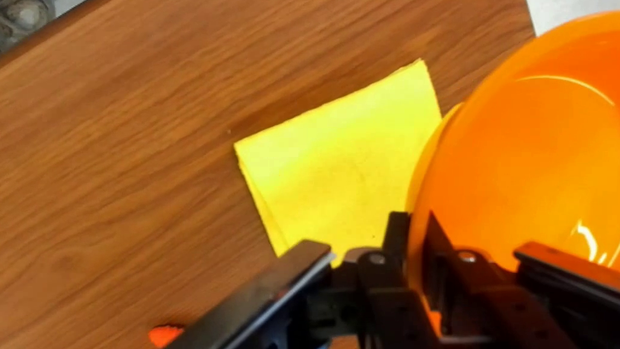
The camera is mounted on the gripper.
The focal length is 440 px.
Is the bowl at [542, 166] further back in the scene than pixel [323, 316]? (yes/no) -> Yes
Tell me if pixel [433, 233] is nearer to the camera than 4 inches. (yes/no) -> No
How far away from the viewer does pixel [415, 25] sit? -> Approx. 12.5 inches
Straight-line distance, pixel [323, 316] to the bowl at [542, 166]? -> Approx. 5.2 inches
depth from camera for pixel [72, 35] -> Approx. 10.7 inches
